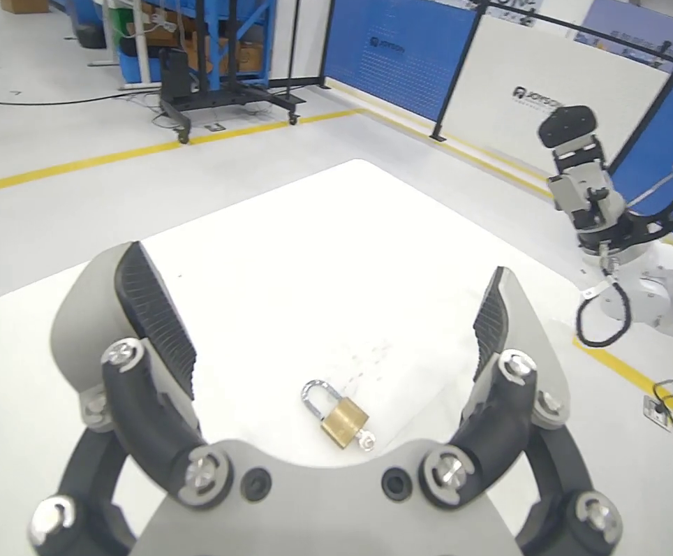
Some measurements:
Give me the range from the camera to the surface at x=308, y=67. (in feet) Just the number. 9.7
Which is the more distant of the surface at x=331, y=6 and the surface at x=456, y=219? surface at x=331, y=6
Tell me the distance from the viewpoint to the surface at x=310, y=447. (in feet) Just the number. 1.1
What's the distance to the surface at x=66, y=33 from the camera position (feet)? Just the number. 9.7
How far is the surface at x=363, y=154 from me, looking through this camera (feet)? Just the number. 7.8
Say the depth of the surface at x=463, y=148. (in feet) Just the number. 9.4
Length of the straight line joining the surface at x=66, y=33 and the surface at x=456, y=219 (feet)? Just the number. 14.3
